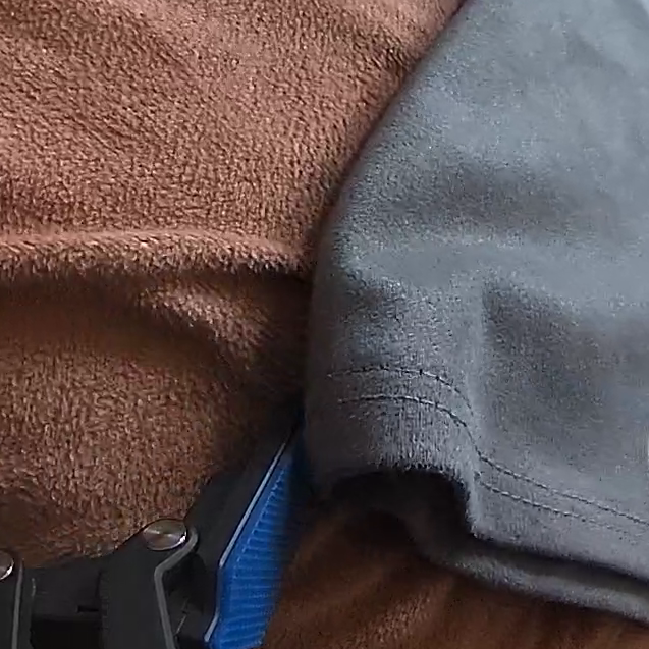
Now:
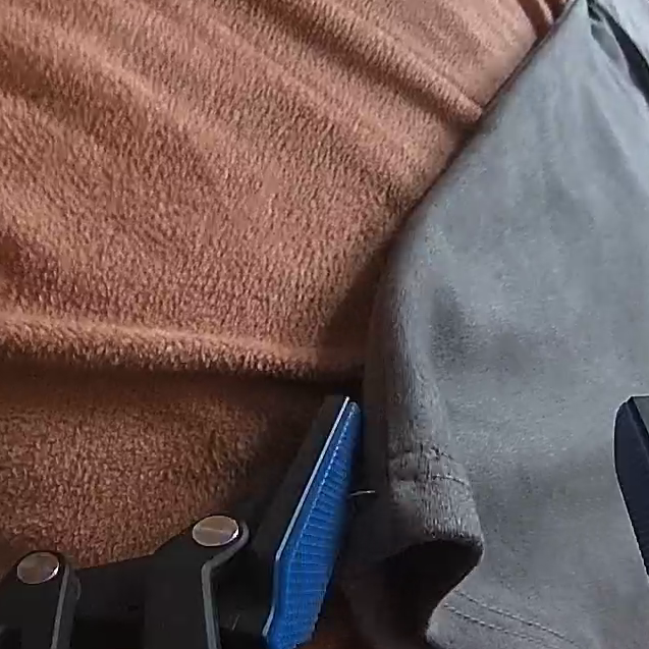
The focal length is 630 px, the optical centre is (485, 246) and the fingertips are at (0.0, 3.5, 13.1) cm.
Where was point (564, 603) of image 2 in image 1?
[648, 484]
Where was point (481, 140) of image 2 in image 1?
out of view
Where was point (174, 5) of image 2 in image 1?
out of view
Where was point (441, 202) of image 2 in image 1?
[446, 61]
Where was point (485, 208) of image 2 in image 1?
[500, 61]
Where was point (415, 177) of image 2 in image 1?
[415, 37]
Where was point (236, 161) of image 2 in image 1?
[207, 40]
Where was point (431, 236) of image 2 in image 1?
[436, 100]
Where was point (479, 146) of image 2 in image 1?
[483, 0]
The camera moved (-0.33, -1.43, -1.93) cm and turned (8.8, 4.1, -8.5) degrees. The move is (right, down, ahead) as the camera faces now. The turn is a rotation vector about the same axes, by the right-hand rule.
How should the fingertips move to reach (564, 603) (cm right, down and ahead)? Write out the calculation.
In image 1: (648, 484)
Lens distortion: too large to triangulate
Depth by eye ≈ 16.8 cm
Right of the camera ≈ 2.4 cm
Down from the camera ≈ 10.8 cm
From the fingertips = (right, down, depth) − fingertips = (2.4, 10.8, 16.8) − (0.0, 3.5, 13.1) = (2.4, 7.3, 3.7) cm
Would closing now pinch that exact spot? no
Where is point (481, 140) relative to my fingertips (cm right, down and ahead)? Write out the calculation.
In image 1: out of view, so can't triangulate
Depth by eye ≈ 22.1 cm
Right of the camera = (x − centre x) × depth ÷ focal length = (481 − 485) × 22.1 ÷ 630 = -0.1 cm
Down from the camera = (y − centre y) × depth ÷ focal length = (140 − 246) × 22.1 ÷ 630 = -3.7 cm
From the fingertips = (right, down, depth) − fingertips = (-0.1, -3.7, 22.1) − (0.0, 3.5, 13.1) = (-0.1, -7.2, 9.0) cm
Would closing now pinch that exact spot? no
